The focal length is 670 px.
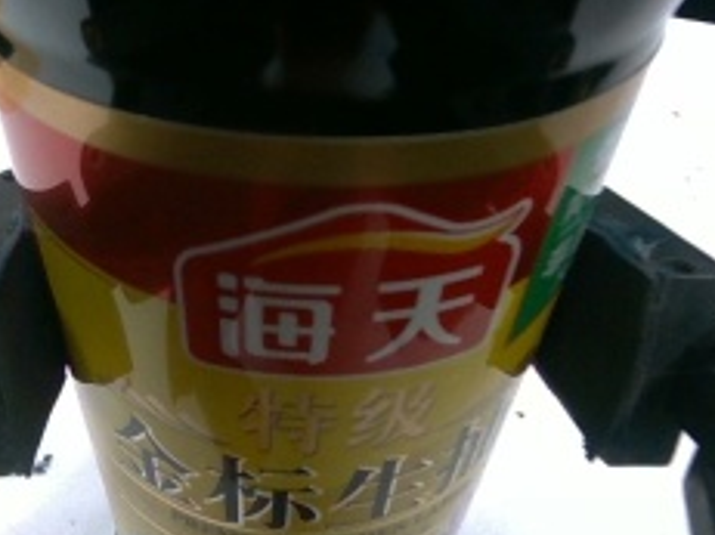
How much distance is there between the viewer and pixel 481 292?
6.6 centimetres

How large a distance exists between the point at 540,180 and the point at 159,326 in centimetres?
3.7

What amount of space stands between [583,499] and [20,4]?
169mm

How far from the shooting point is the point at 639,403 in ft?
0.278

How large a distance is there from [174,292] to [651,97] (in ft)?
1.094

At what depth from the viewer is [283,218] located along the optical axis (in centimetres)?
5.4

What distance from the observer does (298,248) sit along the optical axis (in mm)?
56

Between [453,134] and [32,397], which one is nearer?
[453,134]

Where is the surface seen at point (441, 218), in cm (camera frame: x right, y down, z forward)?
(0.7, -0.4, 5.7)

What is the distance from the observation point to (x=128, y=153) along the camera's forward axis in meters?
0.051

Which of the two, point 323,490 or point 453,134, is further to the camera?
point 323,490

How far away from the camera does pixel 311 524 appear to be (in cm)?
8.3

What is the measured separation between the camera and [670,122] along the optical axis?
0.327 metres

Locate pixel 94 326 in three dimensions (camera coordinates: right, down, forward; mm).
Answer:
(-28, 6, 68)

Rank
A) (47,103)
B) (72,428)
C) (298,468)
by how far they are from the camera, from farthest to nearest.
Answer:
(72,428)
(298,468)
(47,103)

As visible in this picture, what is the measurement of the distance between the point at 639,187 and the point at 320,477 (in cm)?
24.2

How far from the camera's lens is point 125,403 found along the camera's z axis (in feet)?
0.242

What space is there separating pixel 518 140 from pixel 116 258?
3.6cm

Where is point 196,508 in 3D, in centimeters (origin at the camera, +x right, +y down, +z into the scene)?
(-2.0, 3.0, 8.3)

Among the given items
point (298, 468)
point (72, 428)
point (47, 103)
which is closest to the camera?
point (47, 103)

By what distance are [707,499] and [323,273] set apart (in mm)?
49

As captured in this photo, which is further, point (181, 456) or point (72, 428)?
point (72, 428)

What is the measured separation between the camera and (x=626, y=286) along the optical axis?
0.083 metres
